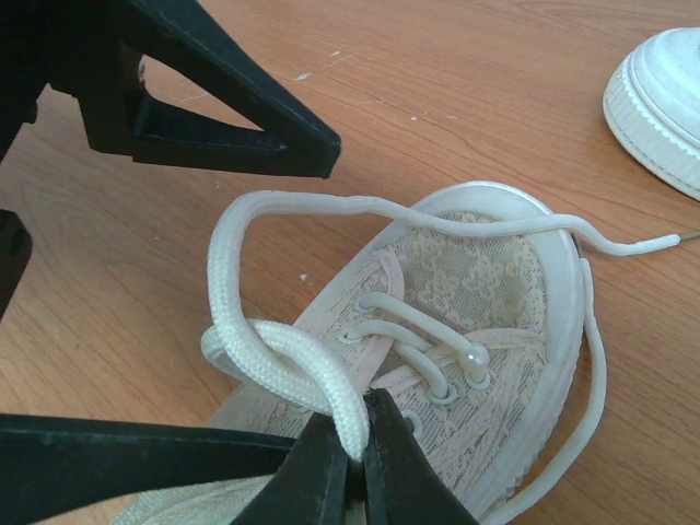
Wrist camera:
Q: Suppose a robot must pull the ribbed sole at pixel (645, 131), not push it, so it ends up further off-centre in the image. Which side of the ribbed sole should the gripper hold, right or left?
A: Right.
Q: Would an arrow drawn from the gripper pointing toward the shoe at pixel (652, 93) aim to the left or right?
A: Right.
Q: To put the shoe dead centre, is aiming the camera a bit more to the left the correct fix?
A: No.
